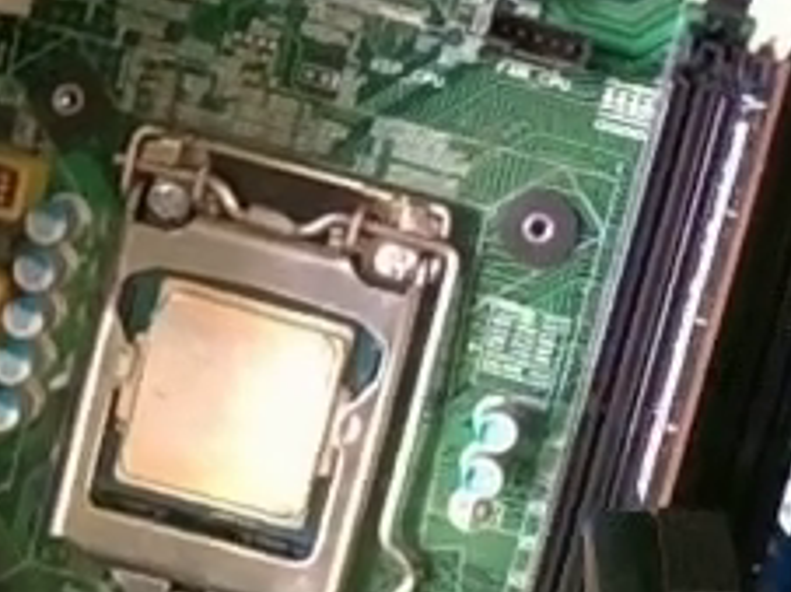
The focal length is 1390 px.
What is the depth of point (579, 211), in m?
0.21
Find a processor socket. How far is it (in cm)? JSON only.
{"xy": [271, 338], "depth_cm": 20.9}
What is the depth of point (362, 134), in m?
0.21
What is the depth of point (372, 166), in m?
0.21
